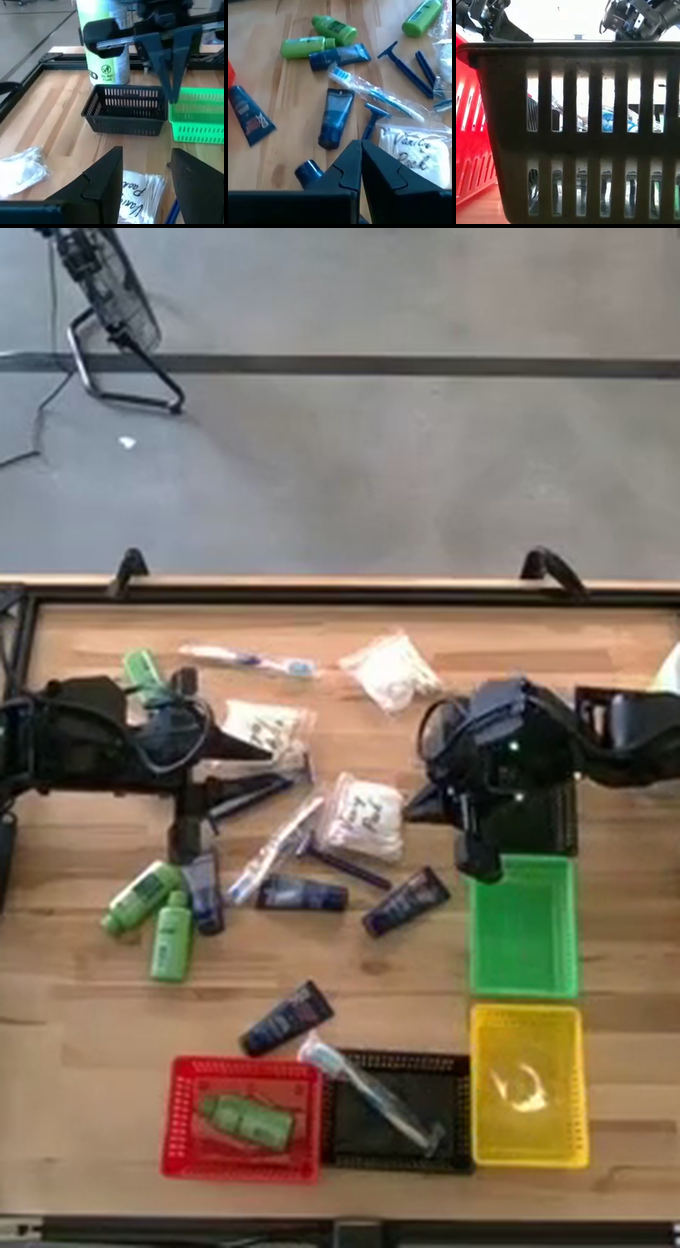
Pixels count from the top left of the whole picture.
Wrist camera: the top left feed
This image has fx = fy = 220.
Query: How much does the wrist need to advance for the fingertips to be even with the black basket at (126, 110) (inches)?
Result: 15.2 inches.
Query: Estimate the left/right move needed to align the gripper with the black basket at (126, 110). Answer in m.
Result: Left by 0.014 meters.
